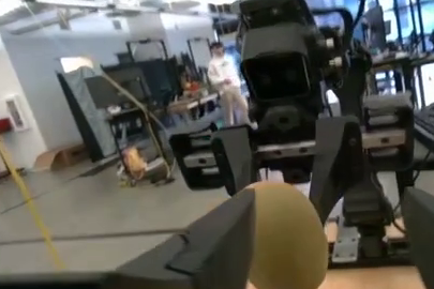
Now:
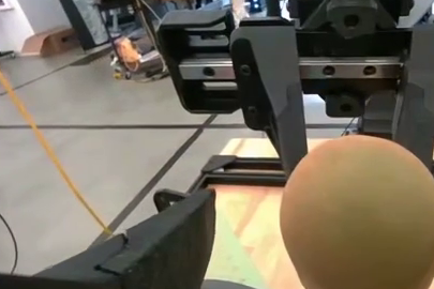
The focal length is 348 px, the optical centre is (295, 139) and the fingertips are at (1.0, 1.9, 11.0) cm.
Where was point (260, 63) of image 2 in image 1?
[228, 152]
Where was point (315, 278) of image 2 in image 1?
[260, 267]
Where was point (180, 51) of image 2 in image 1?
[186, 150]
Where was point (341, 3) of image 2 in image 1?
[275, 110]
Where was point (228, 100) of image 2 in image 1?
[218, 180]
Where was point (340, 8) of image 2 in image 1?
[275, 113]
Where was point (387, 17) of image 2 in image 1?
[309, 115]
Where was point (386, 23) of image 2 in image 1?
[309, 119]
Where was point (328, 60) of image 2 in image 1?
[276, 146]
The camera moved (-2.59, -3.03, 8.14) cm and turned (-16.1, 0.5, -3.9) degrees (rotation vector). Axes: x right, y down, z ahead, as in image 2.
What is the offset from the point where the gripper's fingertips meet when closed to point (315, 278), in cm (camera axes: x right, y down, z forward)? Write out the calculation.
Same point in image 1: (260, 267)
Lens distortion: small
Corrected for the turn = (260, 267) rotated by (16.1, -0.5, 3.9) degrees = (254, 161)
Shift in y = 161 - 278 = -117 px
Pixels from centre = 161 - 139 = 22 px
Depth = (focal length × move down - pixels from centre × move ahead) / shift = (348 × (-3.03) - 22 × 8.14) / (-117) = (-1054.44 - 179.08) / (-117) = -1233.52 / (-117) = 10.5 cm
Right of the camera = (x - centre x) × depth / focal length = (315 - 295) × 10.5 / 348 = 0.6 cm
Down from the camera = (y - centre y) × depth / focal length = (278 - 139) × 10.5 / 348 = 4.2 cm
Offset = (right, down, depth) - fingertips = (0.6, 4.2, 10.5) - (1.0, 1.9, 11.0) = (-0.4, 2.3, -0.5) cm
Between the fingers? no
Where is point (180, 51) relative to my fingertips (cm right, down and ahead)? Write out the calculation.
Same point in image 1: (186, 150)
Lens distortion: small
Corrected for the turn = (186, 150) rotated by (16.1, -0.5, 3.9) degrees = (182, 42)
Shift in y = 42 - 51 = -9 px, too small to triangulate
Depth by eye ≈ 17.6 cm
Right of the camera = (x - centre x) × depth / focal length = (180 - 295) × 17.6 / 348 = -5.8 cm
Down from the camera = (y - centre y) × depth / focal length = (51 - 139) × 17.6 / 348 = -4.5 cm
Offset = (right, down, depth) - fingertips = (-5.8, -4.5, 17.6) - (1.0, 1.9, 11.0) = (-6.8, -6.4, 6.6) cm
Between the fingers? no
